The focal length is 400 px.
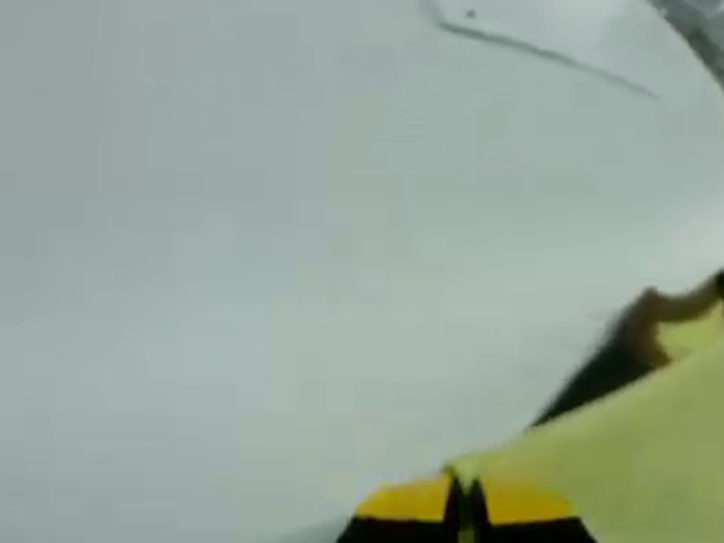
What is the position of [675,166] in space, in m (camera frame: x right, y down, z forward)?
(0.261, -0.100, 0.259)

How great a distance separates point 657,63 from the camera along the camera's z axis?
381 millimetres

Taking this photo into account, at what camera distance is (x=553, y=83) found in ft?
0.811

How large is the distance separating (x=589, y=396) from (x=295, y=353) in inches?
4.63

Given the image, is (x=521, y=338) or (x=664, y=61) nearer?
(x=521, y=338)

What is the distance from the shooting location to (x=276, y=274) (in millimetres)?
140

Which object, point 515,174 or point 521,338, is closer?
point 521,338

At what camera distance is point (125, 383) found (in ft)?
0.367

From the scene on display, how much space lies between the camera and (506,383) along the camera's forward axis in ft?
0.460

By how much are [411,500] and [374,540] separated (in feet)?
0.066

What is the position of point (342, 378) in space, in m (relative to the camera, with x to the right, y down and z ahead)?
(-0.007, 0.035, 0.129)

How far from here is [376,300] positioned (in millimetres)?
144

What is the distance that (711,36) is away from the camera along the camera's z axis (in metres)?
1.894

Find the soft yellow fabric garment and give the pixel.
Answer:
(692, 453)

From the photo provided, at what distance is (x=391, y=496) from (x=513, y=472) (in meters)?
0.051

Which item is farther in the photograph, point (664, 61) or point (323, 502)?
point (664, 61)

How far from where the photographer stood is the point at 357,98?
18.7 cm

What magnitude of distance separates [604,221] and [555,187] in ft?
0.119
